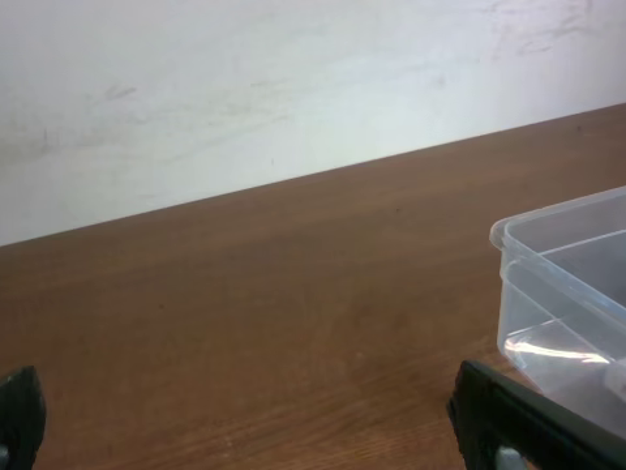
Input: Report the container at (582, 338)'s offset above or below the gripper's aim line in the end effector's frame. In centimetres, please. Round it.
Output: Move 8 cm down.
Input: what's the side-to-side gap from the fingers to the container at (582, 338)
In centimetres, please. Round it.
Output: 18 cm right or so.
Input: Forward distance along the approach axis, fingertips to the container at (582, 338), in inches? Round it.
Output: Estimated 4 in.
